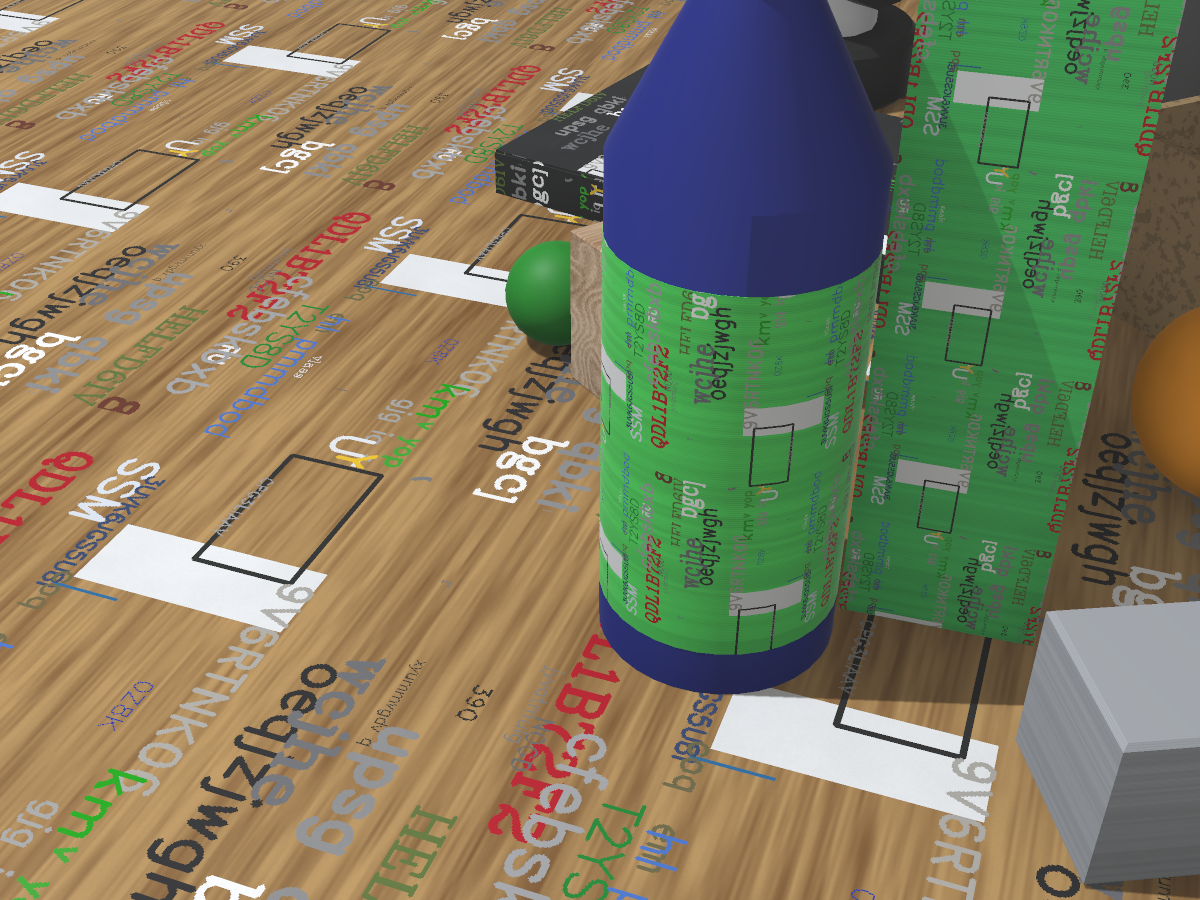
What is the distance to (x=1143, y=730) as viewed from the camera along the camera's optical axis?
0.33 m

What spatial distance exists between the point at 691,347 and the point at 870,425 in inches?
2.99

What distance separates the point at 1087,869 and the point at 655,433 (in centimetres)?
14.8

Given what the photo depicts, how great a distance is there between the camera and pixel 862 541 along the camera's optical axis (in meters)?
0.42

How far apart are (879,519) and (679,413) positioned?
8.7cm

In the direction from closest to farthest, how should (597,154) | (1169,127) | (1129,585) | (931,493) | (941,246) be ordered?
(941,246) → (931,493) → (1129,585) → (1169,127) → (597,154)

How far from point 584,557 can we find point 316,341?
6.64 inches

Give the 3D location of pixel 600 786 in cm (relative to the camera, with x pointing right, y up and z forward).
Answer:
(0.0, -8.7, 37.8)

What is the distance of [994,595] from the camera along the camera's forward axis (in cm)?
41.6

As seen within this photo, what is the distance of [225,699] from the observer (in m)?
0.40

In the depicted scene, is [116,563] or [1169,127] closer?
[116,563]

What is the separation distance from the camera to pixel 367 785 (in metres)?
0.38

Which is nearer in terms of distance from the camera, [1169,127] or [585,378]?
[585,378]

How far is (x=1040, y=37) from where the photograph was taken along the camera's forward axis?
32.8cm

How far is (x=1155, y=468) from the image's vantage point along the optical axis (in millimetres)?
497

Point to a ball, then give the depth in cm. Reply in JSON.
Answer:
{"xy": [542, 293], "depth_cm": 53.6}

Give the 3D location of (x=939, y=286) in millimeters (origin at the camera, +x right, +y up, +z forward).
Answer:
(86, 41, 369)

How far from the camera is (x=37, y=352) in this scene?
555 millimetres
